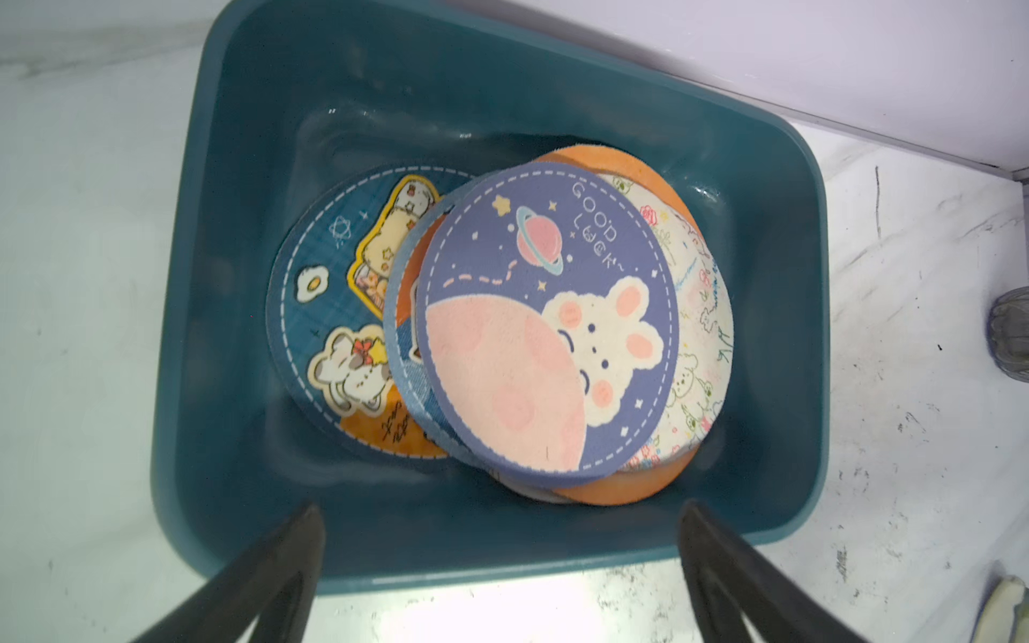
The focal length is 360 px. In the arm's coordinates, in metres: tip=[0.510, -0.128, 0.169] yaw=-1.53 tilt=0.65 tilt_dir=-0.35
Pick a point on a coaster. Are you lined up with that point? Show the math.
Coaster: at (548, 311)
Going straight down, the gripper lands at: (449, 434)
Offset right in the picture ≈ 0.053 m
Offset up in the picture ≈ 0.067 m
Picture right, in the arm's axes = (cos(yaw), sin(yaw)) = (cos(-1.53), sin(-1.53)) = (0.041, -0.999)
Picture up, in the arm's axes = (-sin(yaw), cos(yaw)) = (0.999, 0.041)
Move = offset right × picture right + offset up × picture up = 0.053 × (0.041, -0.999) + 0.067 × (0.999, 0.041) = (0.069, -0.050) m
Target = tip + move = (0.510, -0.128) + (0.069, -0.050) = (0.579, -0.178) m
Distance to move = √(0.069² + (-0.050)²) = 0.085 m
Lined up (within 0.02 m)? 0.085 ≥ 0.02, so no
